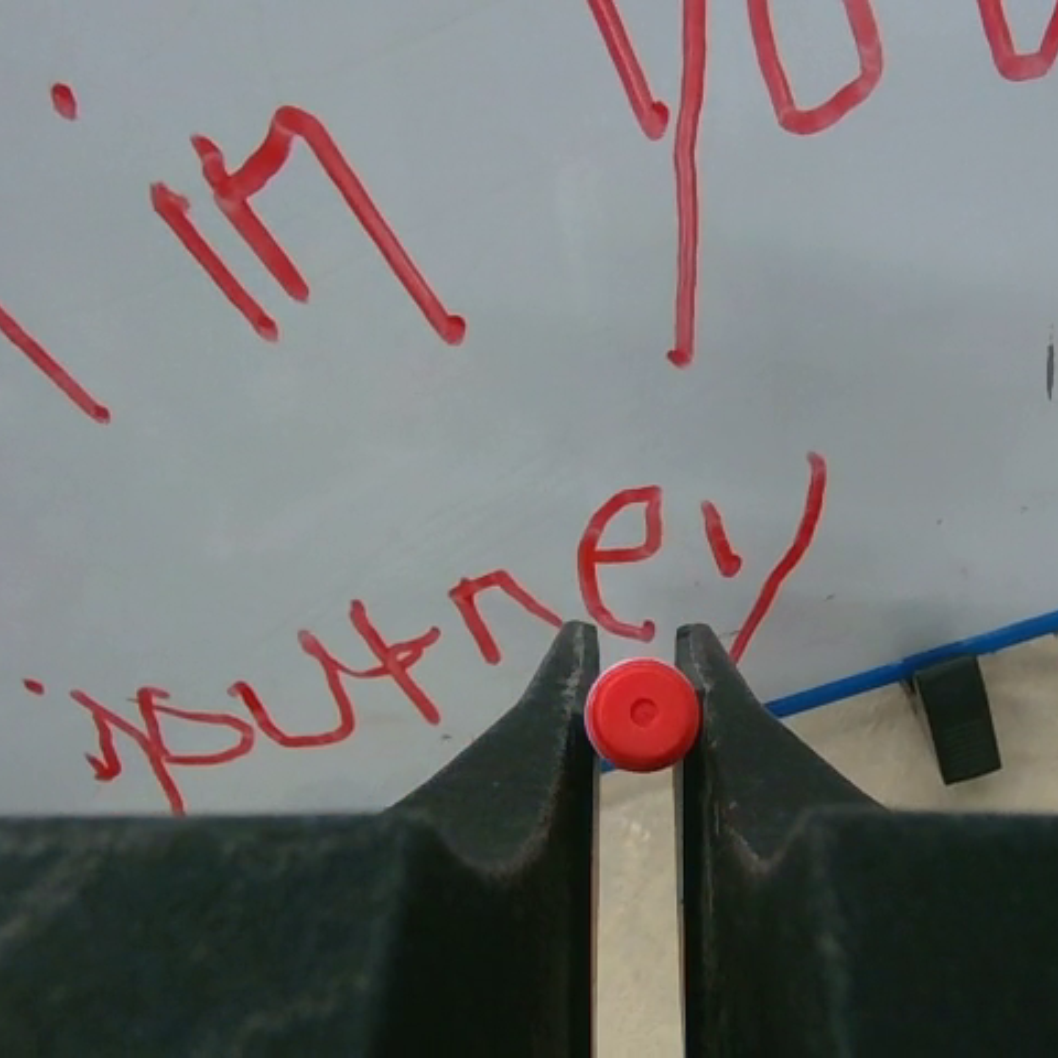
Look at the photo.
> Let's figure out how wide the small red plastic cap is. No need to be exact.
11 mm.
